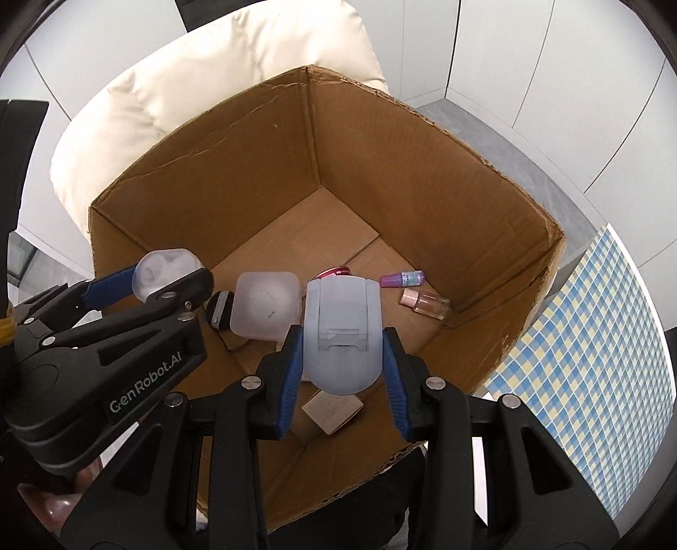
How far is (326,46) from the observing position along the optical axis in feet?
0.85

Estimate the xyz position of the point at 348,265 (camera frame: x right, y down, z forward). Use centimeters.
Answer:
(1.2, -0.3, 35.2)

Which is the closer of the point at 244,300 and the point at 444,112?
the point at 244,300

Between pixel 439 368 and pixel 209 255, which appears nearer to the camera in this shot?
pixel 439 368

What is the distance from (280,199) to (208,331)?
20.9cm

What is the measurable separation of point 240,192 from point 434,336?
305 millimetres

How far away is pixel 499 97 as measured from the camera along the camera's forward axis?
2.799 ft

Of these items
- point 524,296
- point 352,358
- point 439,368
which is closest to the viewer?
point 352,358

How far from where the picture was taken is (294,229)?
0.38 metres

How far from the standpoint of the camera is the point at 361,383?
10.2cm

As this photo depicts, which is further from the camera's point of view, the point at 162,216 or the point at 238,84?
the point at 238,84

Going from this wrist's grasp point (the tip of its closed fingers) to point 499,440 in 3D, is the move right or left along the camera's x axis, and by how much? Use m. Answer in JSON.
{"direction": "right", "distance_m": 0.045}

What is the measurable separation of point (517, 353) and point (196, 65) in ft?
1.79

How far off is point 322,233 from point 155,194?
231mm

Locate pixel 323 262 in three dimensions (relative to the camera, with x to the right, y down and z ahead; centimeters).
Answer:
(-2.2, -0.7, 35.3)

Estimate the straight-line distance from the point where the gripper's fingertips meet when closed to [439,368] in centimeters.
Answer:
10.0

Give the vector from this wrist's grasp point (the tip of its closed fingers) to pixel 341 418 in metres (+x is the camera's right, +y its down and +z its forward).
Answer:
(0.001, 0.116, 0.103)

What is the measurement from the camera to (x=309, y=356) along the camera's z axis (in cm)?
10.4

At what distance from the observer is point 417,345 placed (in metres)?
0.31

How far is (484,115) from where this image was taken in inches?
39.52

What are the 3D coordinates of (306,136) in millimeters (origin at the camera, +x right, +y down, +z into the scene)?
(-42, -169, 304)

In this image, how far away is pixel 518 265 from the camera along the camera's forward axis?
17.8 cm

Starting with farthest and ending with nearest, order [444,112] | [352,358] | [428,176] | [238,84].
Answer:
[444,112] > [238,84] > [428,176] > [352,358]

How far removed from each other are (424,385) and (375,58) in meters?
0.41

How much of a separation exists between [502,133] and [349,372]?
1390mm

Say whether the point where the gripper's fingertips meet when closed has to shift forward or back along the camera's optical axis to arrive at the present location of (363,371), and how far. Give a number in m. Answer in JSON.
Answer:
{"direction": "back", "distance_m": 0.027}

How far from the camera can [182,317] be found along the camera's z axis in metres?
0.08
